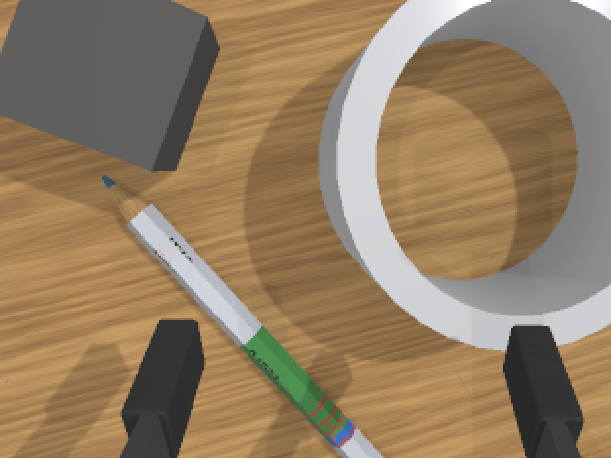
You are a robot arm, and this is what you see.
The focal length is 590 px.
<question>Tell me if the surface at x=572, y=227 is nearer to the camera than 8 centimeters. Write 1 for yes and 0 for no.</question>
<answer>0</answer>
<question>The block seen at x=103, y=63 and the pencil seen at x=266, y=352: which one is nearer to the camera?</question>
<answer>block</answer>
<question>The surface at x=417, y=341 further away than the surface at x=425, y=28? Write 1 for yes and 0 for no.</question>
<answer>1</answer>
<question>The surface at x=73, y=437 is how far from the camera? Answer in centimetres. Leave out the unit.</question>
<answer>19</answer>
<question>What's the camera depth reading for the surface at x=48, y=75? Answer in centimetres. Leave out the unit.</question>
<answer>14</answer>
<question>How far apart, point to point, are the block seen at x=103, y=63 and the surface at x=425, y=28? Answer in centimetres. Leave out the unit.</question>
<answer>7</answer>
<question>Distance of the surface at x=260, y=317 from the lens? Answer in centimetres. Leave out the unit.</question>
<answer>19</answer>
